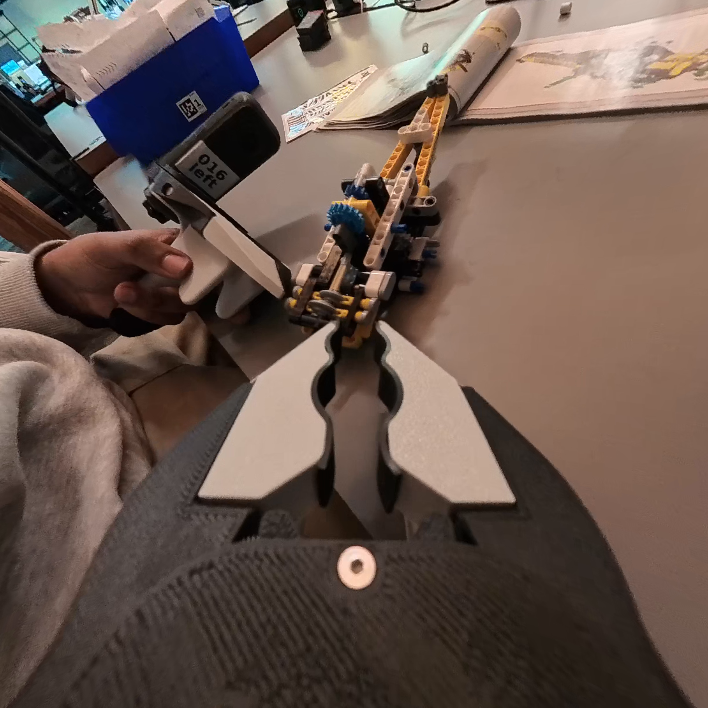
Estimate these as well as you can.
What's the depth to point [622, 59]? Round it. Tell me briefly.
In camera coordinates, point [622, 59] has a depth of 24 centimeters.
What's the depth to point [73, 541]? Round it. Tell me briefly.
In camera coordinates, point [73, 541] has a depth of 16 centimeters.
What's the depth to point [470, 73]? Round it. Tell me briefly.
In camera coordinates, point [470, 73] has a depth of 27 centimeters.
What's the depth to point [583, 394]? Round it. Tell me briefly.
In camera coordinates, point [583, 394] has a depth of 13 centimeters.
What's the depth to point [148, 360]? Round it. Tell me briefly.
In camera coordinates, point [148, 360] has a depth of 31 centimeters.
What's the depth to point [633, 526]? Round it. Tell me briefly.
In camera coordinates, point [633, 526] has a depth of 11 centimeters.
